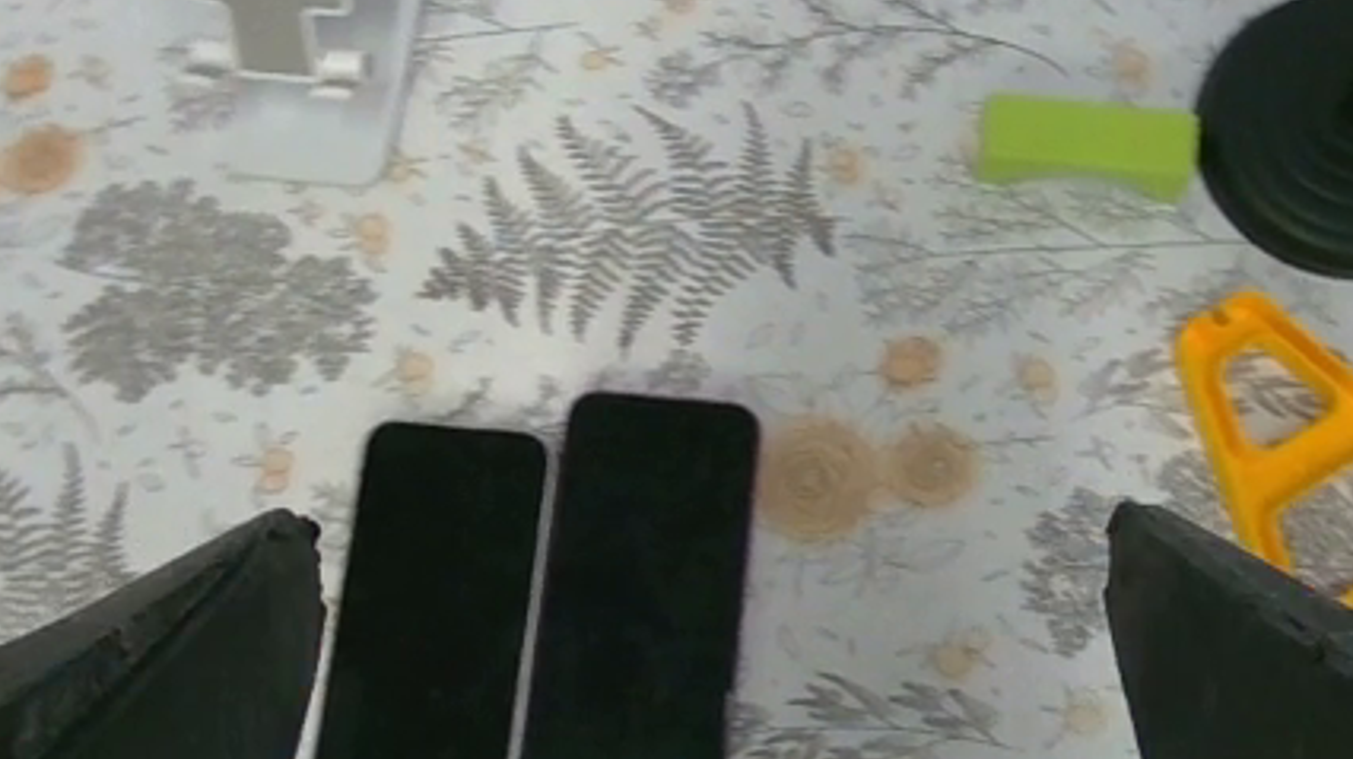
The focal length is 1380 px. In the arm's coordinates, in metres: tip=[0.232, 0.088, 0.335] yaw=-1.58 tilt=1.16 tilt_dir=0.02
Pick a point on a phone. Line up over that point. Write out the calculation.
Phone: at (430, 627)
Spot straight below the gripper: (786, 701)
Error right in the image: about -0.122 m
Error up in the image: about 0.026 m
Image right, in the arm's axes = (cos(yaw), sin(yaw)) = (cos(-1.58), sin(-1.58)) = (-0.009, -1.000)
Image up, in the arm's axes = (-sin(yaw), cos(yaw)) = (1.000, -0.009)
Move = error right * image right + error up * image up = -0.122 * (-0.009, -1.000) + 0.026 * (1.000, -0.009) = (0.027, 0.122) m
Target = tip + move = (0.232, 0.088) + (0.027, 0.122) = (0.259, 0.210) m
Distance to move = sqrt(0.027^2 + 0.122^2) = 0.125 m
Already lined up (within 0.02 m)? 0.125 >= 0.02, so no
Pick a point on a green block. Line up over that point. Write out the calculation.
Green block: at (1046, 134)
Spot straight below the gripper: (786, 701)
Error right in the image: about 0.097 m
Error up in the image: about 0.196 m
Image right, in the arm's axes = (cos(yaw), sin(yaw)) = (cos(-1.58), sin(-1.58)) = (-0.009, -1.000)
Image up, in the arm's axes = (-sin(yaw), cos(yaw)) = (1.000, -0.009)
Move = error right * image right + error up * image up = 0.097 * (-0.009, -1.000) + 0.196 * (1.000, -0.009) = (0.195, -0.099) m
Target = tip + move = (0.232, 0.088) + (0.195, -0.099) = (0.427, -0.011) m
Distance to move = sqrt(0.195^2 + (-0.099)^2) = 0.219 m
Already lined up (within 0.02 m)? 0.219 >= 0.02, so no
